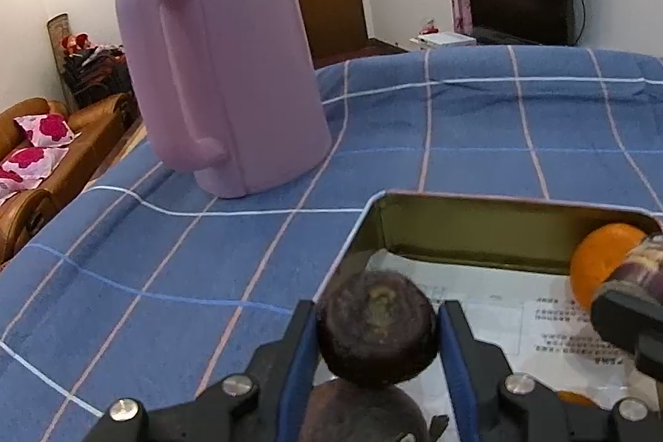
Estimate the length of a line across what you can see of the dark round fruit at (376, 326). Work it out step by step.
True size ≈ 3.5 cm
Opposite edges: (367, 272), (386, 385)
Size in the image = √((386 - 367)² + (385 - 272)²) = 115 px
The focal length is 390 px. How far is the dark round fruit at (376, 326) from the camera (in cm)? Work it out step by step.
Depth = focal length × true size / size in the image = 390 × 3.5 / 115 = 11.9 cm
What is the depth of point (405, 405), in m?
0.112
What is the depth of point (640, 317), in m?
0.087
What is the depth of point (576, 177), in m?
0.267
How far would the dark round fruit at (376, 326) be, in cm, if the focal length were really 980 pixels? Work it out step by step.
Depth = focal length × true size / size in the image = 980 × 3.5 / 115 = 29.8 cm
